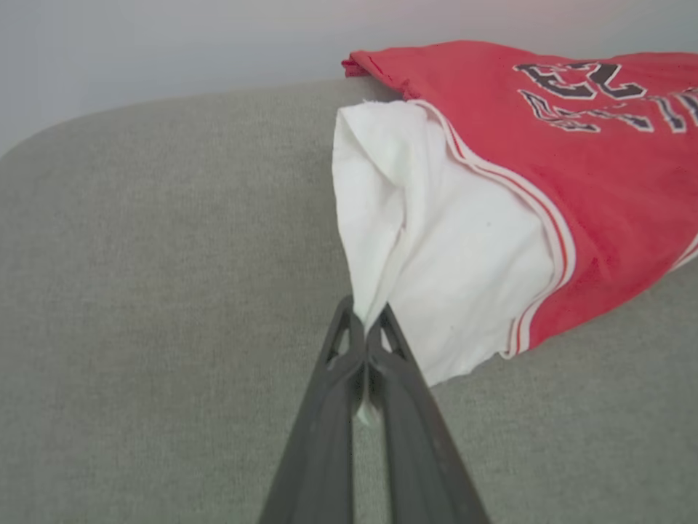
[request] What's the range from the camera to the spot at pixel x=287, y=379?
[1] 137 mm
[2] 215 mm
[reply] [2]
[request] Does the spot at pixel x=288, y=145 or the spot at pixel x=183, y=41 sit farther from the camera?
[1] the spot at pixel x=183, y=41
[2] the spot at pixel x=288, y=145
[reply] [1]
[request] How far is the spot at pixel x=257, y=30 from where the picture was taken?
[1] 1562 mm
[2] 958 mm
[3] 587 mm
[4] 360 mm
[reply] [4]
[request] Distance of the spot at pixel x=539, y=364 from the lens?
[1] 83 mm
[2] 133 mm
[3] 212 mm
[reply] [3]
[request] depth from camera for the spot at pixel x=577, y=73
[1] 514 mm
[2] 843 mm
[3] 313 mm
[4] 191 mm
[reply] [3]
